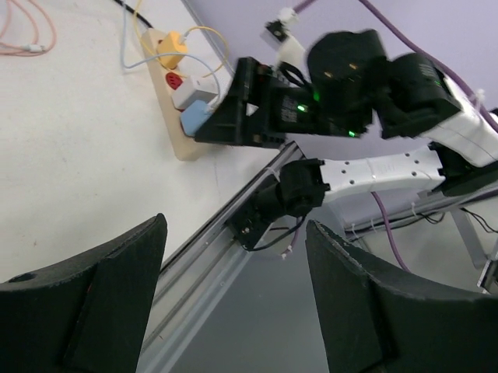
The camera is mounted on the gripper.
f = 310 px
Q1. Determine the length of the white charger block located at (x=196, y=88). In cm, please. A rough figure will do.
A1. 7 cm

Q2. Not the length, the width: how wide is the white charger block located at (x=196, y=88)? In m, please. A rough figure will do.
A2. 0.04 m

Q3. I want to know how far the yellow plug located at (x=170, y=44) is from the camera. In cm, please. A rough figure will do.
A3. 51 cm

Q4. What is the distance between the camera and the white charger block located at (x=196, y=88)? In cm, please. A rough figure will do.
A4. 47 cm

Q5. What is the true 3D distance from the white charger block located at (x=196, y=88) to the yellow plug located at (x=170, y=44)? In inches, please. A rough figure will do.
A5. 4 in

